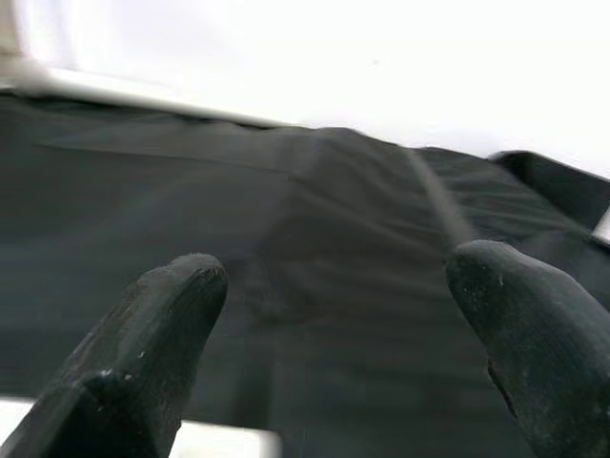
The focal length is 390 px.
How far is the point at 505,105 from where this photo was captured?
0.536 m

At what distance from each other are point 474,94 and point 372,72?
147 millimetres

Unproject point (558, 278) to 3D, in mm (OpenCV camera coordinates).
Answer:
(48, 11, 71)

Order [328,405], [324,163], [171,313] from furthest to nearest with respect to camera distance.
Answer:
[324,163] → [328,405] → [171,313]

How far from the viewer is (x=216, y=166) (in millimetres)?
317

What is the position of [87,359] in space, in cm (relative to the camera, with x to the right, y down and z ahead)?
(-3.3, 2.1, 5.8)

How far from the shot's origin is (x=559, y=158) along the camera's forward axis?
555mm

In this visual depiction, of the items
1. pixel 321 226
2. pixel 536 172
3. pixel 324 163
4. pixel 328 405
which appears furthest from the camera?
pixel 536 172

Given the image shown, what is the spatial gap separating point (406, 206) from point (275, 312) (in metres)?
0.193

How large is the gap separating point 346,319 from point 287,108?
43.6 centimetres

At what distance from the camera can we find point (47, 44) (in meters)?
0.550

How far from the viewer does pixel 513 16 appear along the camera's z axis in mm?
495

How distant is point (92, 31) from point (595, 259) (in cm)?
64.6

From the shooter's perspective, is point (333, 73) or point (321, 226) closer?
point (321, 226)

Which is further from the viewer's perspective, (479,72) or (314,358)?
(479,72)

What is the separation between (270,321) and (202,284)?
0.093m

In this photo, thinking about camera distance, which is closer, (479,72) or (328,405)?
(328,405)

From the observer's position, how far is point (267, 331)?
16.7cm

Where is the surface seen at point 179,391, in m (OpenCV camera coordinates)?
(-0.024, 0.033, 0.074)

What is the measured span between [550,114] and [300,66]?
35.9cm

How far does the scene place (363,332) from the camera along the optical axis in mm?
176

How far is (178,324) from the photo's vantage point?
0.071 m

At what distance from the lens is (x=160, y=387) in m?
0.065
